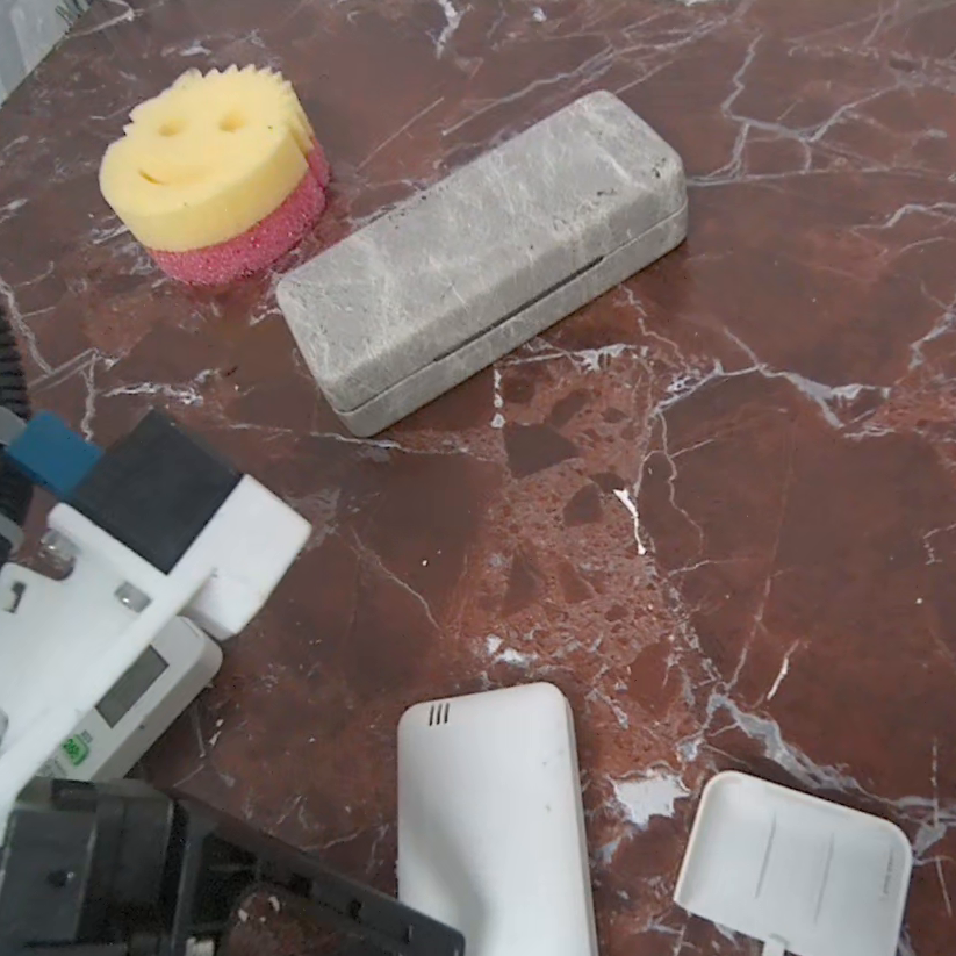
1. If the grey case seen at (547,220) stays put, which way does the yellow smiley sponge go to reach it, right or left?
right
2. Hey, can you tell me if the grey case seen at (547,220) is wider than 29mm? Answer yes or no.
yes
